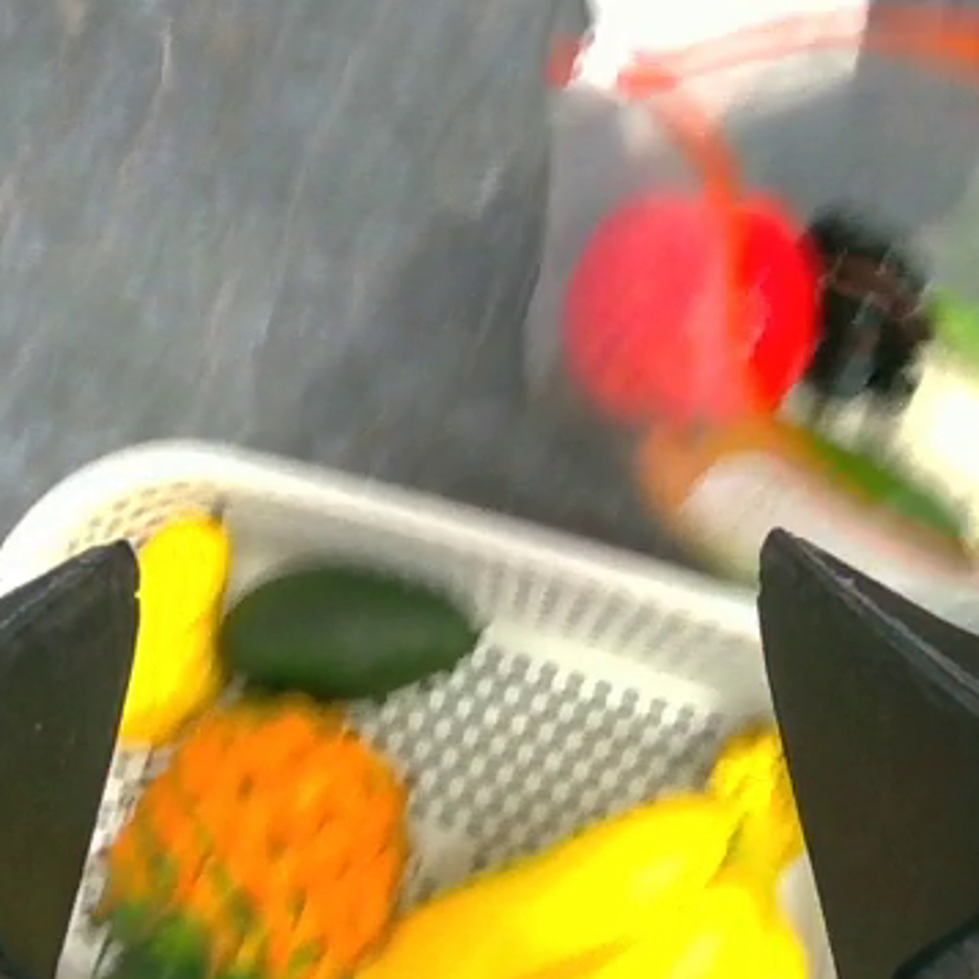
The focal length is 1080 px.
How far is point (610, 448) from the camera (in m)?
0.486
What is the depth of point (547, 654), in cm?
46.0
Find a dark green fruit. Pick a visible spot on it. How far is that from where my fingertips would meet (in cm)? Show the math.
Where the fingertips would meet: at (445, 567), depth ≈ 14.9 cm
Dark green fruit: at (322, 632), depth ≈ 41.1 cm
Ahead = object depth - fingertip depth = 41.1 - 14.9 = 26.2 cm
Right of the fingertips ≈ -5.0 cm
Down from the fingertips ≈ 5.8 cm
Distance = √(ahead² + right² + down²) = √(26.2² + (-5.0)² + 5.8²) = 27.3 cm
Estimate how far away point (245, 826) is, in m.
0.345
